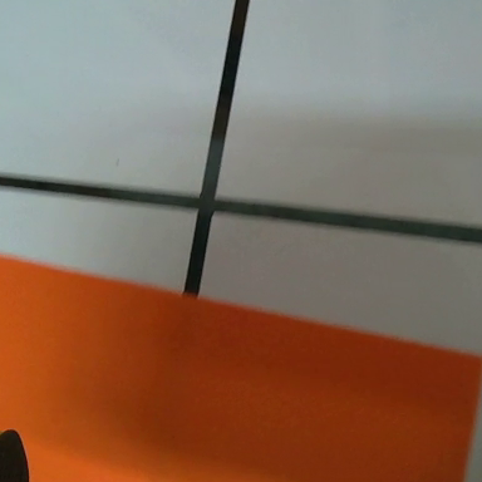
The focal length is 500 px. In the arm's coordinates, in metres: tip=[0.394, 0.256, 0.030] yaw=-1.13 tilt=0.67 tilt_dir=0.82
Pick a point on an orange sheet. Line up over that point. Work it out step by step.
Orange sheet: at (201, 433)
Spot straight below the gripper: (281, 439)
Error right in the image ≈ -0.019 m
Error up in the image ≈ 0.001 m
Image right, in the arm's axes = (cos(yaw), sin(yaw)) = (cos(-1.13), sin(-1.13)) = (0.427, -0.904)
Image up, in the arm's axes = (-sin(yaw), cos(yaw)) = (0.904, 0.427)
Move = error right · image right + error up · image up = -0.019 · (0.427, -0.904) + 0.001 · (0.904, 0.427) = (-0.007, 0.018) m
Target = tip + move = (0.394, 0.256) + (-0.007, 0.018) = (0.387, 0.274) m
Distance to move = √((-0.007)² + 0.018²) = 0.019 m
Already lined up (within 0.02 m)? 0.019 < 0.02, so yes
